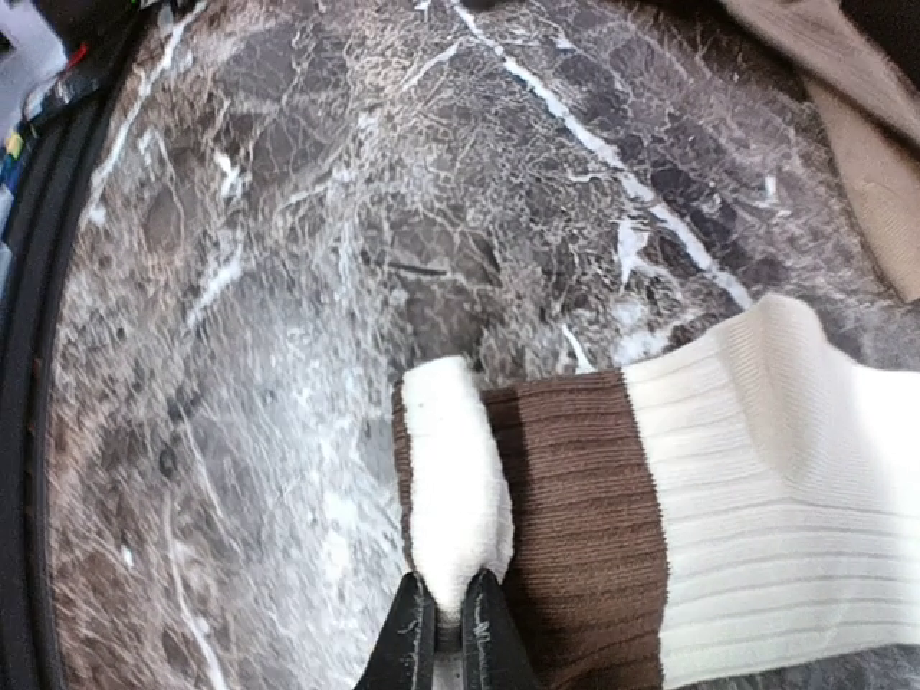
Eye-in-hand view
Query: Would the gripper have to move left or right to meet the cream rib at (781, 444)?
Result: right
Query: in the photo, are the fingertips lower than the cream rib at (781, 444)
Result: yes
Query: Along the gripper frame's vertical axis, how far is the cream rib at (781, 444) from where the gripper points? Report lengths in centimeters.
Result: up by 2.5 centimeters
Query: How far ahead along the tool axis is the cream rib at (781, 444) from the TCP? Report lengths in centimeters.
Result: approximately 1.5 centimeters
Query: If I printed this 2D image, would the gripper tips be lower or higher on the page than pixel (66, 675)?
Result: higher
